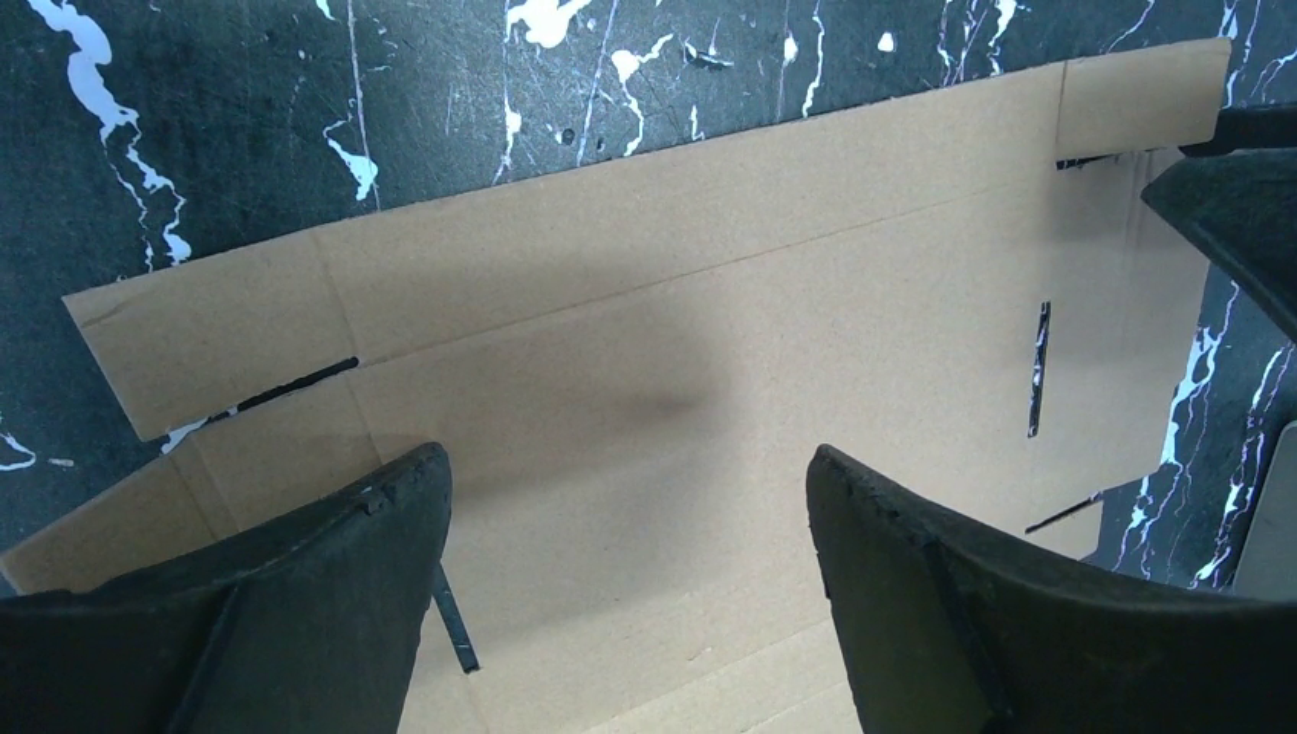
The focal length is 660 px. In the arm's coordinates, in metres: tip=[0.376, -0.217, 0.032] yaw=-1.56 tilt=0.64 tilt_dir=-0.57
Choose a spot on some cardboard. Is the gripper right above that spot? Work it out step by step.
Cardboard: pixel (637, 321)
Going straight down, the gripper lands at: (603, 425)
Error right in the image ≈ 0.008 m
Error up in the image ≈ 0.026 m
Image right, in the arm's axes = (cos(yaw), sin(yaw)) = (cos(-1.56), sin(-1.56)) = (0.011, -1.000)
Image up, in the arm's axes = (-sin(yaw), cos(yaw)) = (1.000, 0.011)
Move = error right × image right + error up × image up = 0.008 × (0.011, -1.000) + 0.026 × (1.000, 0.011) = (0.026, -0.008) m
Goal = tip + move = (0.376, -0.217) + (0.026, -0.008) = (0.402, -0.225) m
Distance to move = √(0.026² + (-0.008)²) = 0.027 m
Lined up (within 0.02 m)? 0.027 ≥ 0.02, so no
